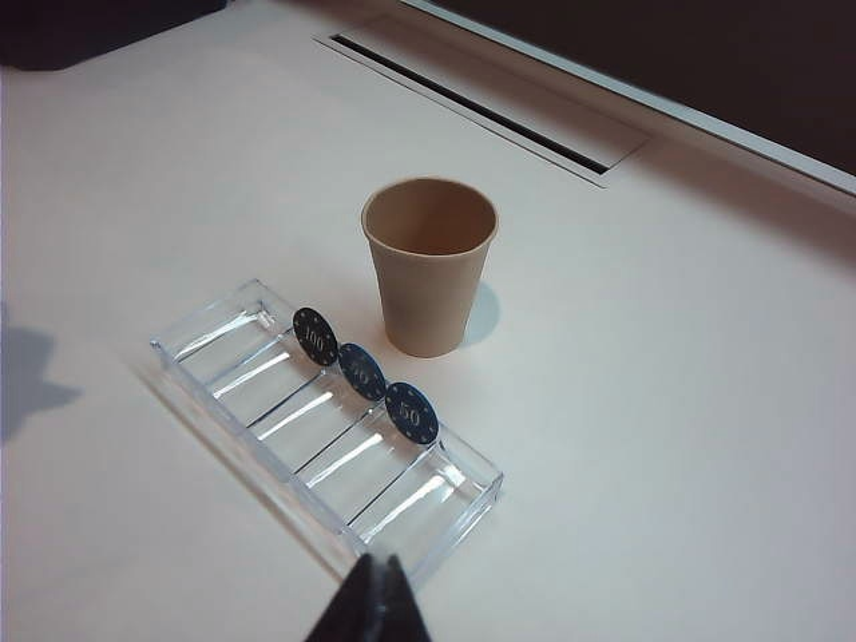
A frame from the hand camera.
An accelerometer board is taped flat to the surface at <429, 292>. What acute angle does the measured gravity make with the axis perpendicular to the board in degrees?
84°

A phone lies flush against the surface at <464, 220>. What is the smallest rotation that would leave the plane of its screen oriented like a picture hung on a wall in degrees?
29°

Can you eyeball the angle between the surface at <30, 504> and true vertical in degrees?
90°

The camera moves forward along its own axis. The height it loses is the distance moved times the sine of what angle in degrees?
47°

